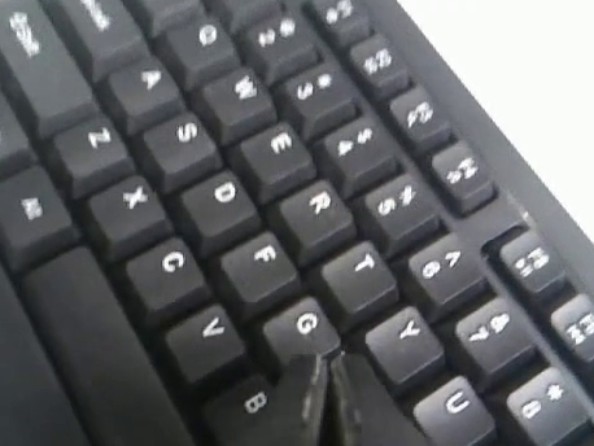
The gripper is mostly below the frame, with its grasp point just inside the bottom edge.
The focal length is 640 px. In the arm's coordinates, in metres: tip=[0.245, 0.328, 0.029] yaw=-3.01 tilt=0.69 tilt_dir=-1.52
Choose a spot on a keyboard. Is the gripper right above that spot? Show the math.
Keyboard: pixel (197, 178)
Going straight down, the gripper lands at: (319, 439)
Offset right in the image ≈ -0.031 m
Offset up in the image ≈ 0.062 m
Image right, in the arm's axes = (cos(yaw), sin(yaw)) = (cos(-3.01), sin(-3.01)) = (-0.991, -0.131)
Image up, in the arm's axes = (-sin(yaw), cos(yaw)) = (0.131, -0.991)
Move = offset right × image right + offset up × image up = -0.031 × (-0.991, -0.131) + 0.062 × (0.131, -0.991) = (0.039, -0.057) m
New position = tip + move = (0.245, 0.328) + (0.039, -0.057) = (0.284, 0.271) m
Distance to move = √(0.039² + (-0.057)²) = 0.069 m
Lined up (within 0.02 m)? 0.069 ≥ 0.02, so no
